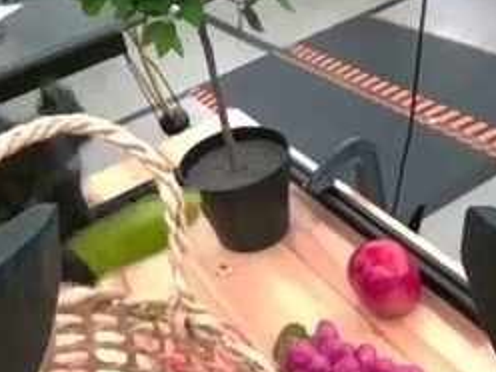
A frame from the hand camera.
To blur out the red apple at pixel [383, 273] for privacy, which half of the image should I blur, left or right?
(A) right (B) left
A
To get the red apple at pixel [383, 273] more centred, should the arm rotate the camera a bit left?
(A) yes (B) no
B
